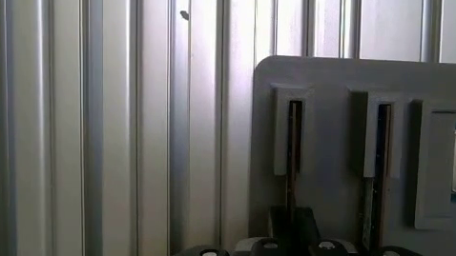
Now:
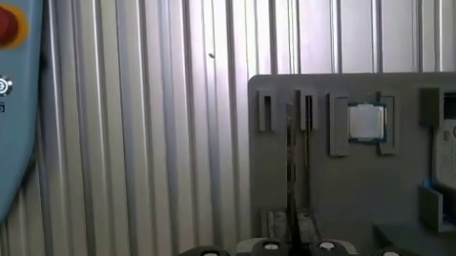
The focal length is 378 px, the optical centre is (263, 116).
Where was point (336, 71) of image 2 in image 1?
[426, 59]
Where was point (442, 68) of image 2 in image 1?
out of view
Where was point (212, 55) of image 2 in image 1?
[186, 14]
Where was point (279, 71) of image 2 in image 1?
[318, 52]
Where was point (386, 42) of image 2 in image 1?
out of view
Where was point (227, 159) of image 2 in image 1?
[205, 220]
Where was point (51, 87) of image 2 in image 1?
out of view
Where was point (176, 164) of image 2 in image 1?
[105, 224]
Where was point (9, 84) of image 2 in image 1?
out of view
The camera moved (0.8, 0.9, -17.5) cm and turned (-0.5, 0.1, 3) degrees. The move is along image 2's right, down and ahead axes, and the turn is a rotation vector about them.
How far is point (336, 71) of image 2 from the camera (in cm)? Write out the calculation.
Same point in image 1: (426, 59)
Lens distortion: small
Without the rotation = (426, 59) rotated by (0.5, -0.1, -3) degrees = (422, 47)
Shift in x = 422 - 336 = 86 px
Pixels from centre = 422 - 263 = 159 px
Depth = (focal length * move right - pixels from centre * move ahead) / shift = (378 * 0.8 - 159 * (-17.5)) / 86 = (302.4 - (-2782.5)) / 86 = 3084.9 / 86 = 35.9 cm
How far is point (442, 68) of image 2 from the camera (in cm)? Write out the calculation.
Same point in image 1: out of view, so can't triangulate
Depth: about 35.9 cm
